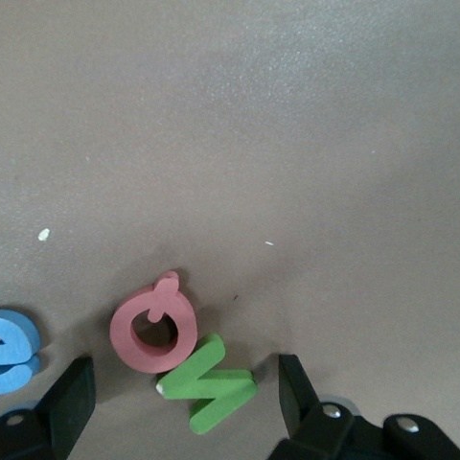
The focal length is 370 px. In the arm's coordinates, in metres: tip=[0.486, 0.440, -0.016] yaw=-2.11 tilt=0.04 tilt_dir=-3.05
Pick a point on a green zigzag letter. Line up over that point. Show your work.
Green zigzag letter: at (221, 390)
Spot straight below the gripper: (185, 366)
Gap right in the picture ~ 0.015 m
Gap up in the picture ~ -0.002 m
Picture right, in the arm's axes = (cos(yaw), sin(yaw)) = (cos(-2.11), sin(-2.11)) = (-0.513, -0.858)
Picture up, in the arm's axes = (-sin(yaw), cos(yaw)) = (0.858, -0.513)
Move = gap right * picture right + gap up * picture up = 0.015 * (-0.513, -0.858) + (-0.002) * (0.858, -0.513) = (-0.009, -0.012) m
Target = tip + move = (0.486, 0.440) + (-0.009, -0.012) = (0.477, 0.428) m
Distance to move = sqrt((-0.009)**2 + (-0.012)**2) = 0.015 m
Already lined up (within 0.02 m)? 0.015 < 0.02, so yes
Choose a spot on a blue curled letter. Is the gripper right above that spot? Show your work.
Blue curled letter: at (0, 369)
Spot straight below the gripper: (185, 366)
Gap right in the picture ~ -0.070 m
Gap up in the picture ~ 0.010 m
Picture right, in the arm's axes = (cos(yaw), sin(yaw)) = (cos(-2.11), sin(-2.11)) = (-0.513, -0.858)
Picture up, in the arm's axes = (-sin(yaw), cos(yaw)) = (0.858, -0.513)
Move = gap right * picture right + gap up * picture up = -0.070 * (-0.513, -0.858) + 0.010 * (0.858, -0.513) = (0.044, 0.055) m
Target = tip + move = (0.486, 0.440) + (0.044, 0.055) = (0.530, 0.495) m
Distance to move = sqrt(0.044**2 + 0.055**2) = 0.070 m
Lined up (within 0.02 m)? 0.070 >= 0.02, so no
